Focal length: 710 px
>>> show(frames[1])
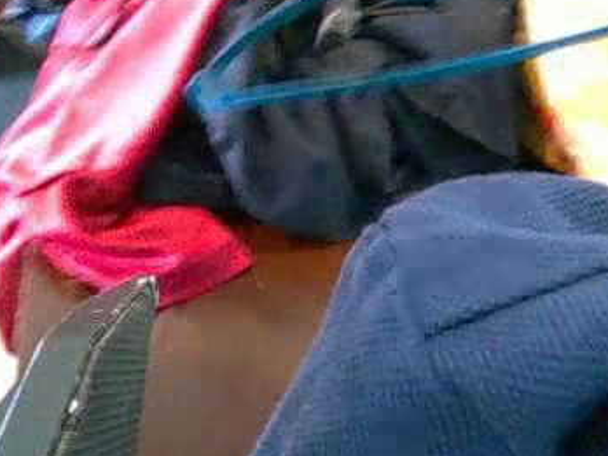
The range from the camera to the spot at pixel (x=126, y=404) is 95 mm.
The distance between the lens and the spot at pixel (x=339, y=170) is 466 mm.
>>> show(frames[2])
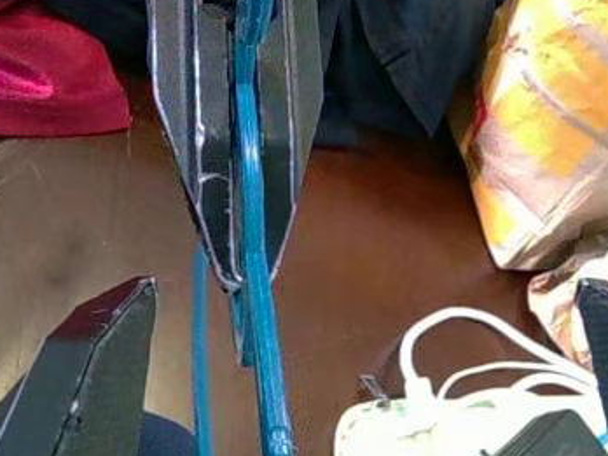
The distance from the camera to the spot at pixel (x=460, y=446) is 374 mm.
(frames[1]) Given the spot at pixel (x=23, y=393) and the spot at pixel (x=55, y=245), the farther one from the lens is the spot at pixel (x=55, y=245).
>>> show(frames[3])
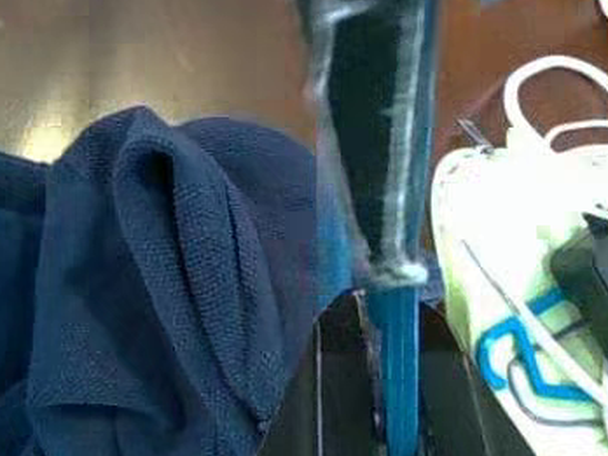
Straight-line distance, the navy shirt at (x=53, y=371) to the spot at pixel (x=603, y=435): 243 mm.
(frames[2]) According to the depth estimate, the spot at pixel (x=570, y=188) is 458 mm from the camera.
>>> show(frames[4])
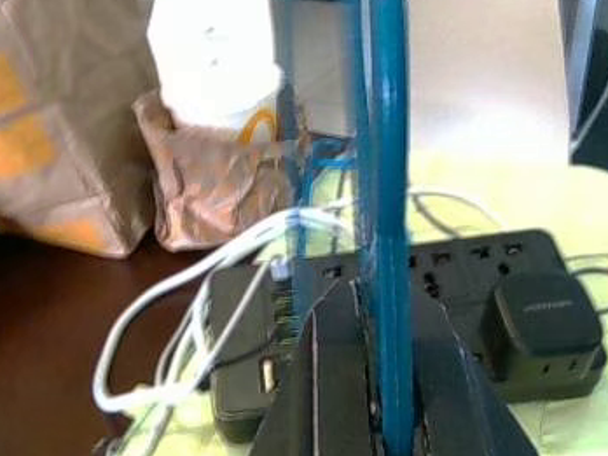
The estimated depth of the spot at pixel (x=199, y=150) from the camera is 462 mm.
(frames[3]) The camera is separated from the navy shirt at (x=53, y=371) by 168 mm.
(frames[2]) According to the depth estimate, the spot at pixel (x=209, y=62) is 137 mm from the camera.
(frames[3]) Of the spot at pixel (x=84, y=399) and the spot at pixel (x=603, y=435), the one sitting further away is the spot at pixel (x=603, y=435).
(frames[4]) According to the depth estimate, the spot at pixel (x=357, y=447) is 70 mm from the camera.
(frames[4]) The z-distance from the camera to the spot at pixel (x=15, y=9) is 430 mm.
